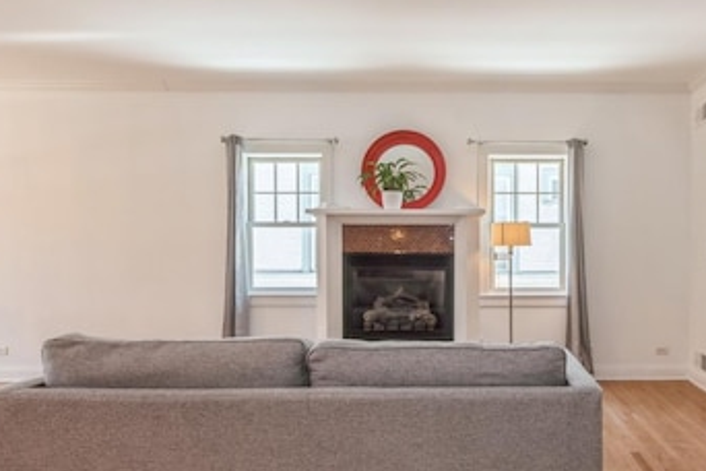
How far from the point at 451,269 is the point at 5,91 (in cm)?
431

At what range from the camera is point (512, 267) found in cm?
634

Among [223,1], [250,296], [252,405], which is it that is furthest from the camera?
[250,296]

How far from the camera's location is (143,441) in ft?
8.45

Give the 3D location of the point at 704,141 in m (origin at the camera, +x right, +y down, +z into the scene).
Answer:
(3.00, -0.81, 5.68)

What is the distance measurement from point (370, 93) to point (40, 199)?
313 cm

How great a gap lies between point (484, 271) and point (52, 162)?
13.2 ft

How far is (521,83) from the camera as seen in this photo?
6.16 metres

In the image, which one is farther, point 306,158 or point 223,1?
point 306,158

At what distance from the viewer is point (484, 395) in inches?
96.1

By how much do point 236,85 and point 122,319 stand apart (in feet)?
7.70

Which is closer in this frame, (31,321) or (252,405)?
(252,405)

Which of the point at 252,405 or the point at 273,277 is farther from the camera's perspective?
the point at 273,277

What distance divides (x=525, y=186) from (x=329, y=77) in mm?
2009

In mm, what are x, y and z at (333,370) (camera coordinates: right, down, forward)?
(-63, 492, 2605)

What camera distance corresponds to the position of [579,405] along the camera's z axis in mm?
2370

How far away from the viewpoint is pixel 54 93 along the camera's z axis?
6929mm

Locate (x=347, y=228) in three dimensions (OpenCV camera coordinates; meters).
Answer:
(-0.02, -0.06, 6.30)

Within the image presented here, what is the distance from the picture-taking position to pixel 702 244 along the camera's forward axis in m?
5.69

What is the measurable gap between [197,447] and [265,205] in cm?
437

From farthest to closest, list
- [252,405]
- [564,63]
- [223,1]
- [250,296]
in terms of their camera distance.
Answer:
[250,296] > [564,63] > [223,1] > [252,405]

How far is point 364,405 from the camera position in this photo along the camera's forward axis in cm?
249

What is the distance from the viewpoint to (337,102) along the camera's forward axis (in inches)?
260
